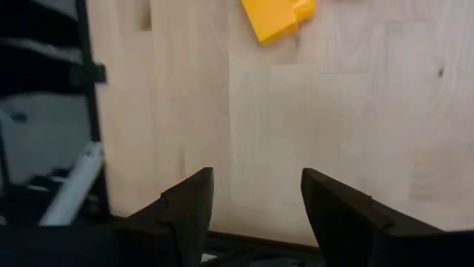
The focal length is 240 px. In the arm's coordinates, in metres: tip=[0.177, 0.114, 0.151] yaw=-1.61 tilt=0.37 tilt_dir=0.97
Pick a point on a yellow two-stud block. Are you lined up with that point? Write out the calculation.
Yellow two-stud block: at (275, 15)
Going straight down, the gripper lands at: (294, 129)
Gap right in the picture ≈ -0.016 m
Gap up in the picture ≈ 0.106 m
Picture right, in the arm's axes = (cos(yaw), sin(yaw)) = (cos(-1.61), sin(-1.61)) = (-0.039, -0.999)
Picture up, in the arm's axes = (-sin(yaw), cos(yaw)) = (0.999, -0.039)
Move = gap right × picture right + gap up × picture up = -0.016 × (-0.039, -0.999) + 0.106 × (0.999, -0.039) = (0.107, 0.012) m
New position = tip + move = (0.177, 0.114) + (0.107, 0.012) = (0.284, 0.126) m
Distance to move = √(0.107² + 0.012²) = 0.108 m
Lined up (within 0.02 m)? 0.108 ≥ 0.02, so no
